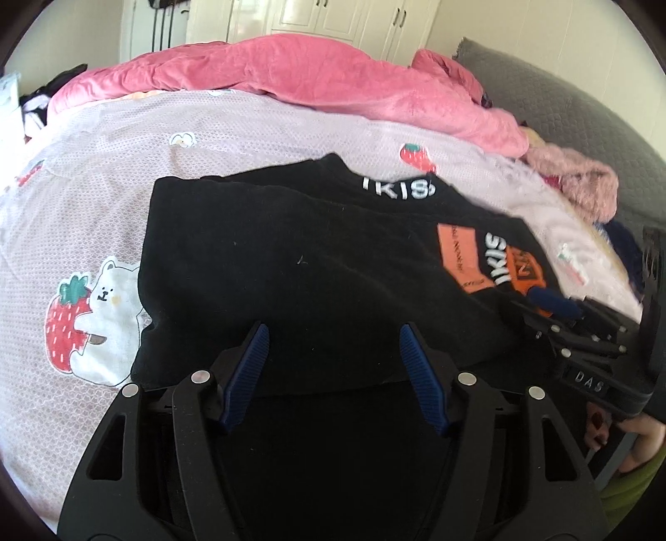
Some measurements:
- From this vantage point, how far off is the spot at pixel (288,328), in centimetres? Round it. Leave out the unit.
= 12
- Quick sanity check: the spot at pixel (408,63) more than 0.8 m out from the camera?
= Yes
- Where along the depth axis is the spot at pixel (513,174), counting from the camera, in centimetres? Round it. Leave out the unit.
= 47
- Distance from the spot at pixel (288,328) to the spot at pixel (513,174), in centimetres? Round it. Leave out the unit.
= 62
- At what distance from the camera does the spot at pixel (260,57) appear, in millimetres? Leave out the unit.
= 369
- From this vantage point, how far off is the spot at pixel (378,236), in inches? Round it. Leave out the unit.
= 7
